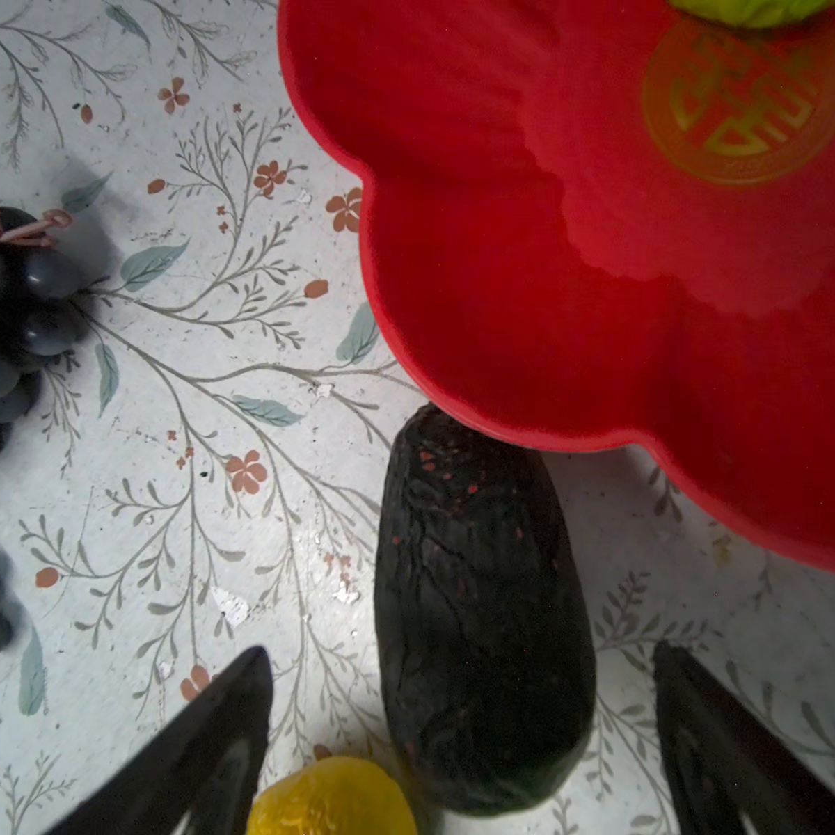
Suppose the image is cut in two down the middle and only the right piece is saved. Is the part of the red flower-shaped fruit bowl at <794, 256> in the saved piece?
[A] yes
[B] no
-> [A] yes
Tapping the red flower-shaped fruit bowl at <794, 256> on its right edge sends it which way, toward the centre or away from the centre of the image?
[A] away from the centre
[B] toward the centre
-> [B] toward the centre
